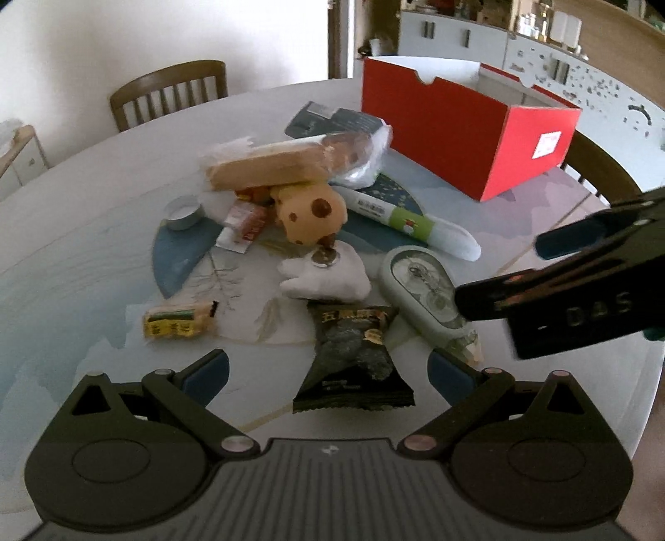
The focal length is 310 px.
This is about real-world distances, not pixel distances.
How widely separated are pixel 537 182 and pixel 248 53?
1186 millimetres

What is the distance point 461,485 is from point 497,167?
12.03 inches

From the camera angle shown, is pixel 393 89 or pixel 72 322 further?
pixel 393 89

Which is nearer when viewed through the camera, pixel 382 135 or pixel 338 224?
pixel 338 224

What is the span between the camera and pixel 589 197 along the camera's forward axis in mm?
327

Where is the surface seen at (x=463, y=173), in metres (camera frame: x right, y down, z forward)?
(0.141, -0.110, 0.292)

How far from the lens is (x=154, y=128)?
451 mm

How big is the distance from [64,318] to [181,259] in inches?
4.98

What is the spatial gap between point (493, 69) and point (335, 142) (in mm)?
435

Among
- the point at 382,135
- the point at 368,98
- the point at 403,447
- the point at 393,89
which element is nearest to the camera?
the point at 403,447

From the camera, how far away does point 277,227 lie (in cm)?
26.2

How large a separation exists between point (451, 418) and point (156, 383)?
0.09m

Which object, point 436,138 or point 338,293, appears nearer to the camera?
point 338,293

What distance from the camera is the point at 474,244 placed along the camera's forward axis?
0.23 metres

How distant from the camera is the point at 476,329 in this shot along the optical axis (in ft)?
0.64

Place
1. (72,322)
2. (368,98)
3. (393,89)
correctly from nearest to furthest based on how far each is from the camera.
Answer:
1. (72,322)
2. (393,89)
3. (368,98)

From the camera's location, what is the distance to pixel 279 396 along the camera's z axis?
0.17 m

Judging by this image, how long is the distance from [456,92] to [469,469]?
1.023ft

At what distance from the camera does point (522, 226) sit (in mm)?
272

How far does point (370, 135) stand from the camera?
0.25 metres

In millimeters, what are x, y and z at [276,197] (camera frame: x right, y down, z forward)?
(-40, -61, 231)

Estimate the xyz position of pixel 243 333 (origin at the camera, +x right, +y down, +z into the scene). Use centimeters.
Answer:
(-5.6, 3.6, 19.6)

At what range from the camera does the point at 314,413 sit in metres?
0.16
